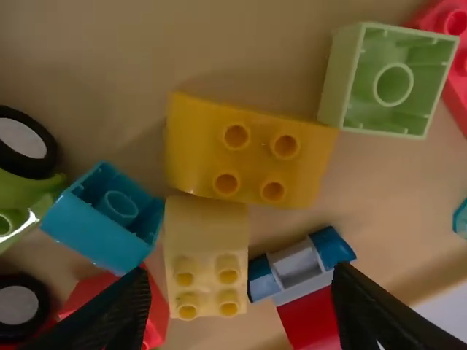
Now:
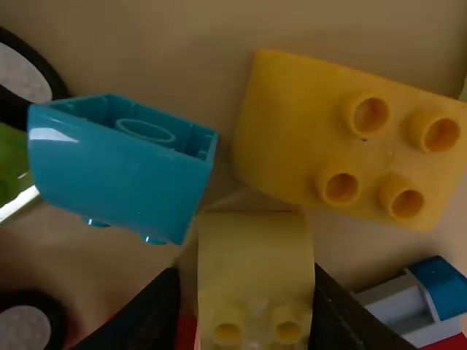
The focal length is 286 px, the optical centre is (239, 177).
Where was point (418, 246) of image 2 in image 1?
[315, 219]
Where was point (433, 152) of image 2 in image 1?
[283, 156]
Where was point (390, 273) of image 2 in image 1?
[298, 242]
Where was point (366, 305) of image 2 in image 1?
[275, 262]
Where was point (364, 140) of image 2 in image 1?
[235, 152]
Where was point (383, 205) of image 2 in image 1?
[257, 193]
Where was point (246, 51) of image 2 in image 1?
[163, 92]
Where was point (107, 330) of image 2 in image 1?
on the gripper
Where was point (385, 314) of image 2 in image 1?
[289, 267]
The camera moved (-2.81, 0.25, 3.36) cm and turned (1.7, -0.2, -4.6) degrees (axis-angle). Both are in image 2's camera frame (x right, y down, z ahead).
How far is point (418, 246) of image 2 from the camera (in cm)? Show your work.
In image 1: (315, 219)
Lens distortion: small
Corrected for the turn = (315, 219) rotated by (-1.7, 0.2, 4.6) degrees = (312, 234)
Shift in x = 312 - 418 = -106 px
Pixels from centre = 312 - 239 = 73 px
Depth = (focal length * move right - pixels from centre * move ahead) / shift = (286 * (-2.81) - 73 * 3.36) / (-106) = (-803.66 - 245.28) / (-106) = -1048.94 / (-106) = 9.9 cm
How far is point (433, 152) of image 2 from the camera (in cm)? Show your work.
In image 1: (283, 156)
Lens distortion: small
Corrected for the turn = (283, 156) rotated by (-1.7, 0.2, 4.6) degrees = (285, 168)
Shift in x = 285 - 433 = -148 px
Pixels from centre = 285 - 239 = 46 px
Depth = (focal length * move right - pixels from centre * move ahead) / shift = (286 * (-2.81) - 46 * 3.36) / (-148) = (-803.66 - 154.56) / (-148) = -958.22 / (-148) = 6.5 cm
